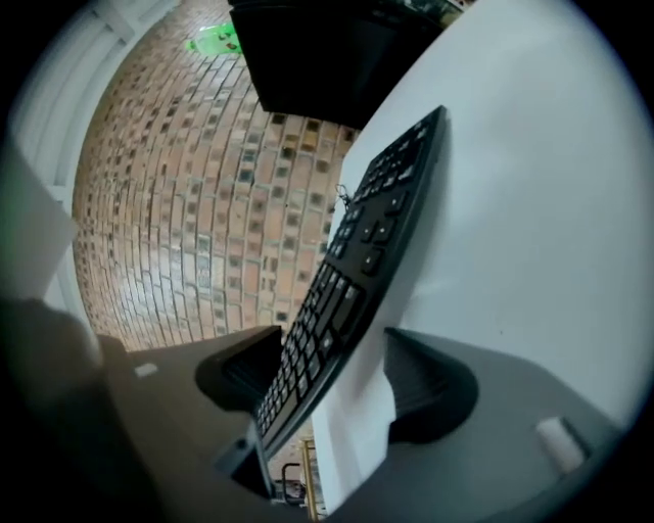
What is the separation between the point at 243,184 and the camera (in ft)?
1.40

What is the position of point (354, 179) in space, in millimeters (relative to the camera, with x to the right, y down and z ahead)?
(55, -168, 316)

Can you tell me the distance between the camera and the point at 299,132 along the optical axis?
0.42 meters

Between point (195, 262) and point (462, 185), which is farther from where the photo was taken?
point (195, 262)

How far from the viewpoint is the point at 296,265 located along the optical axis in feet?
1.66

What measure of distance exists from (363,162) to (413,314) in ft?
0.93

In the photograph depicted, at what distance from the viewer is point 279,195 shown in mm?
454

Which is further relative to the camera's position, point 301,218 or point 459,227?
point 301,218

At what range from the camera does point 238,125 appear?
378mm

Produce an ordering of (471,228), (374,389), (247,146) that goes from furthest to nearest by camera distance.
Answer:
1. (247,146)
2. (374,389)
3. (471,228)

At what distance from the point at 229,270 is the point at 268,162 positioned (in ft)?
1.23

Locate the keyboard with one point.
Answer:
(359, 275)

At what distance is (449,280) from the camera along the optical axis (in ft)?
0.25

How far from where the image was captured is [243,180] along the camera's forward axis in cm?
42.4

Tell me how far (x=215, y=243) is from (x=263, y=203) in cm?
21.1

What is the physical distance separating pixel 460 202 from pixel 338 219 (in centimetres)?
36.1

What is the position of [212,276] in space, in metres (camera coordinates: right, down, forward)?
(-0.409, 0.072, 0.461)

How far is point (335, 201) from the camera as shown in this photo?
1.594ft
